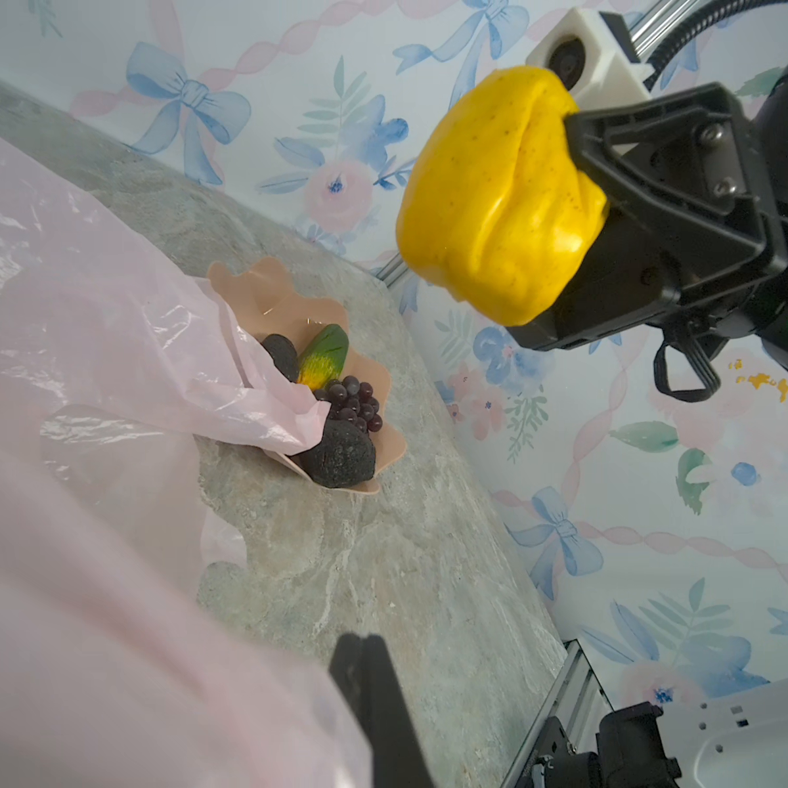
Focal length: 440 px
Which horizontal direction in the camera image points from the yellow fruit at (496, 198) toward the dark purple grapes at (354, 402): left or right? Left
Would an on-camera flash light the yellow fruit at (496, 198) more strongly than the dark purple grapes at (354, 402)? Yes
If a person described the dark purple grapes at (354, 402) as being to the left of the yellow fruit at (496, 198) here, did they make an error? No
